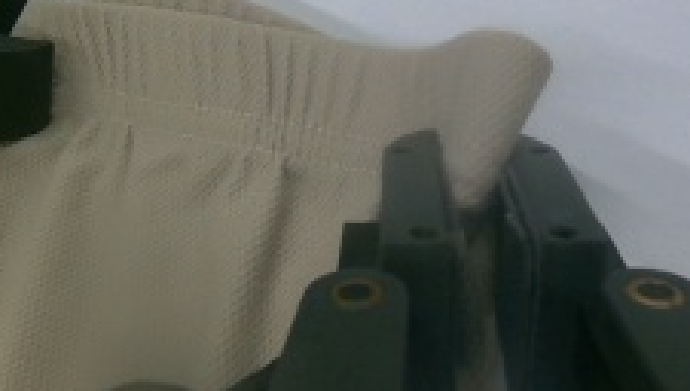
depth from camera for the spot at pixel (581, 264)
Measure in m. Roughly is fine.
0.07 m
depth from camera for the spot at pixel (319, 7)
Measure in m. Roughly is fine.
0.15 m
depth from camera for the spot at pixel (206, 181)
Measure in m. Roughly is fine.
0.12 m
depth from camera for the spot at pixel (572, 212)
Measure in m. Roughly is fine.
0.08 m
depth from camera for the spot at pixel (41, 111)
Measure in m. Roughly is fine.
0.14 m
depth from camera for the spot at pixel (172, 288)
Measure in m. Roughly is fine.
0.11 m
